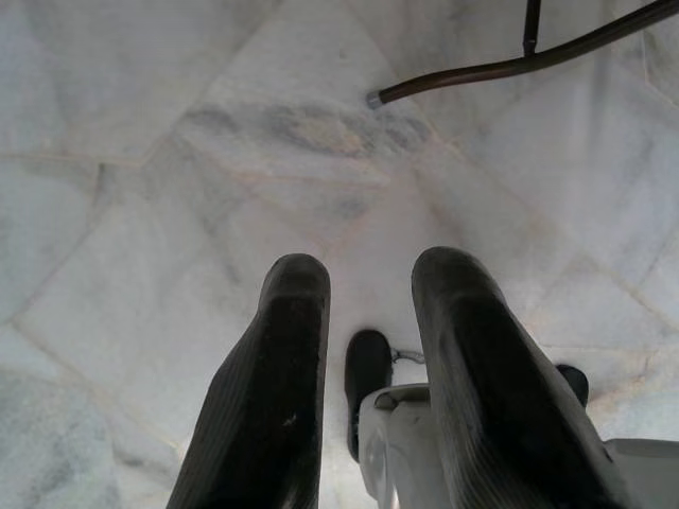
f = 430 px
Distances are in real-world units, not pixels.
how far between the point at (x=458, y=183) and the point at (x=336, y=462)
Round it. 46 centimetres
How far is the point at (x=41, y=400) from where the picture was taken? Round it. 64 centimetres
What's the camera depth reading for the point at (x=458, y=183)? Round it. 68 centimetres
